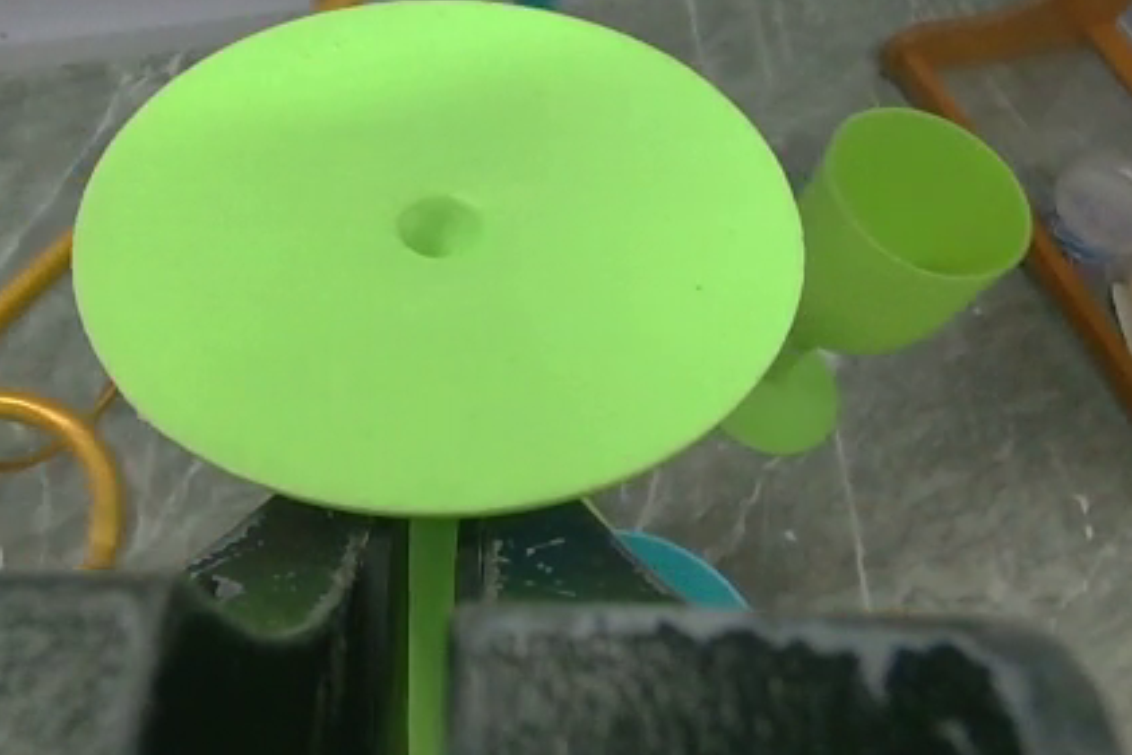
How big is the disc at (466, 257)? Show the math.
True size ≈ 7.0 cm
Endpoints: (73, 257), (799, 257)
Size in the image = 799 - 73 = 726 px
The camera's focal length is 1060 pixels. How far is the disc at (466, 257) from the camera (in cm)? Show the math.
Distance = focal length · true size / size in the image = 1060 · 7.0 / 726 = 10.2 cm
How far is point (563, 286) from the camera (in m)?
0.100
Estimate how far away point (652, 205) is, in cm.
10.8
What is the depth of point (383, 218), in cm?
10.6
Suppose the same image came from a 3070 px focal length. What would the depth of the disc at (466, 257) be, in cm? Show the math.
Distance = focal length · true size / size in the image = 3070 · 7.0 / 726 = 29.6 cm
